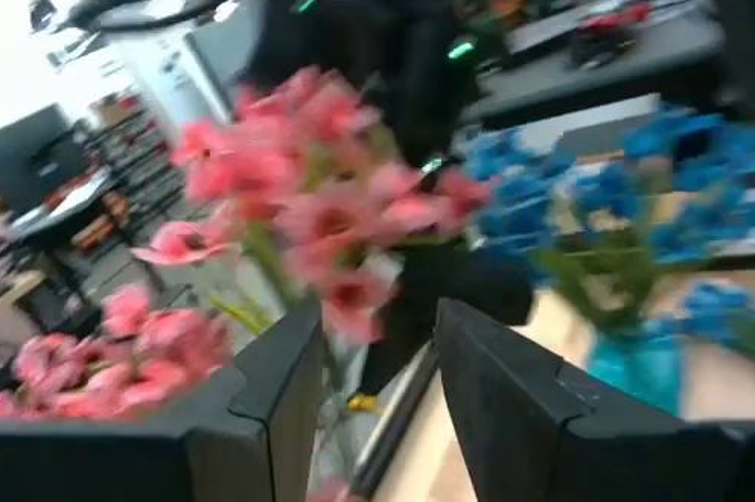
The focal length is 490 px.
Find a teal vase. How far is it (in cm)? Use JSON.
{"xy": [633, 362], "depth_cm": 38.8}
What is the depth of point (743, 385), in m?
0.43
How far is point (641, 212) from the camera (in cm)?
30.3
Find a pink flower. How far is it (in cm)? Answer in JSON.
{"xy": [124, 305], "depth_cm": 25.0}
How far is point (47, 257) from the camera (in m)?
2.96
